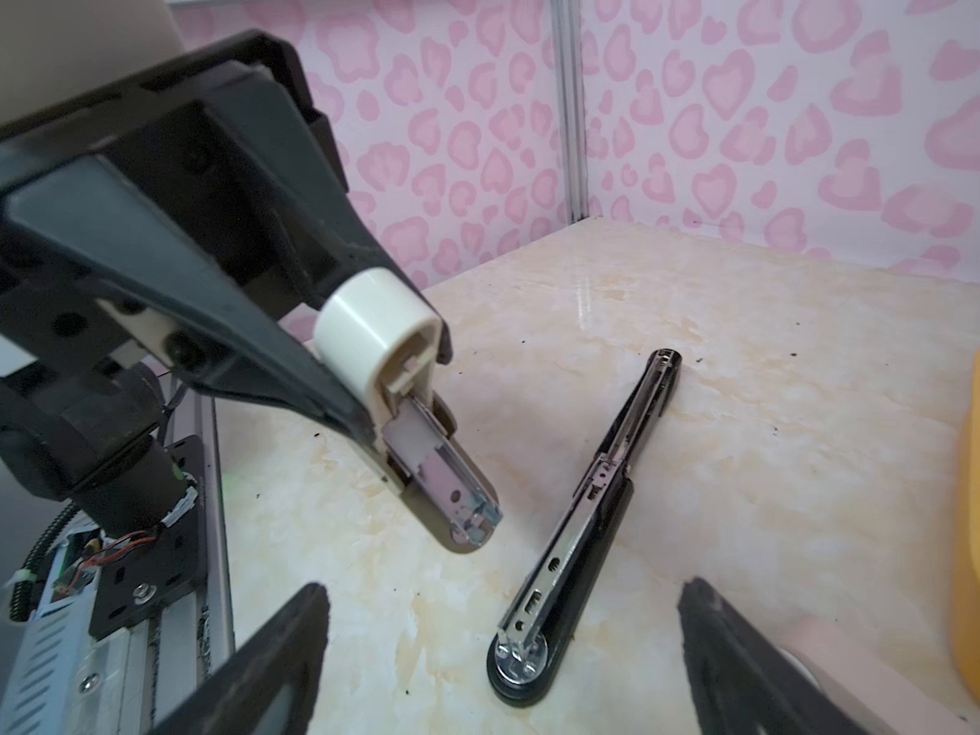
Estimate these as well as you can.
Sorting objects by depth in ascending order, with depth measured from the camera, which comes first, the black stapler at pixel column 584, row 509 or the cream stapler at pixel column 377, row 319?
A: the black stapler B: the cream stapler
B
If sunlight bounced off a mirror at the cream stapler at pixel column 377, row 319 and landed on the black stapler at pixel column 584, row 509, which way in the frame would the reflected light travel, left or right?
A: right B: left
A
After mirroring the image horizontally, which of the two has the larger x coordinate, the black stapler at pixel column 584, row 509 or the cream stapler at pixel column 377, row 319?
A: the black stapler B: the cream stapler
B
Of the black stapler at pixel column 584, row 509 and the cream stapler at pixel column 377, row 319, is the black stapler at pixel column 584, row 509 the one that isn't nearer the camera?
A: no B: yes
B
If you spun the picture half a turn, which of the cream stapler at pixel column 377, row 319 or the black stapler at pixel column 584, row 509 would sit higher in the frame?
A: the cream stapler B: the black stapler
B
